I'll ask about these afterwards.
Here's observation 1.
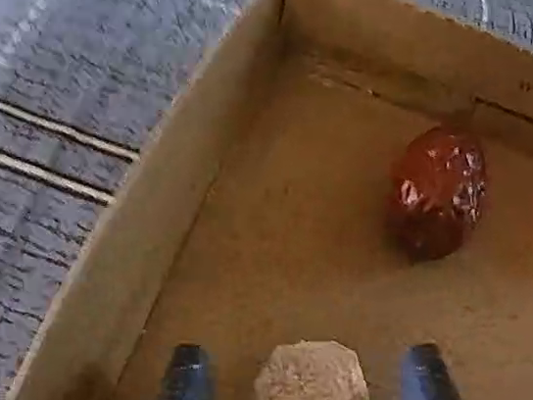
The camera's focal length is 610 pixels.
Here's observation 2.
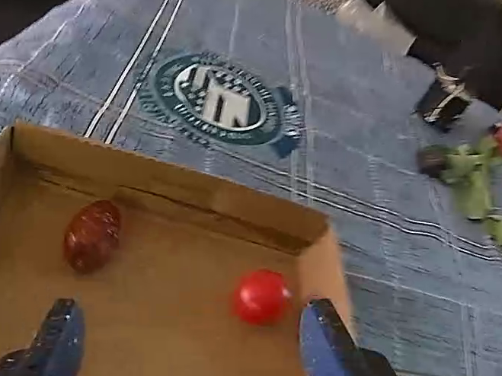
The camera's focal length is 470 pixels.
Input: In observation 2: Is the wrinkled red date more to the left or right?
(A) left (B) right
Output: A
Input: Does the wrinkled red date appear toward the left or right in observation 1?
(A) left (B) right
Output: B
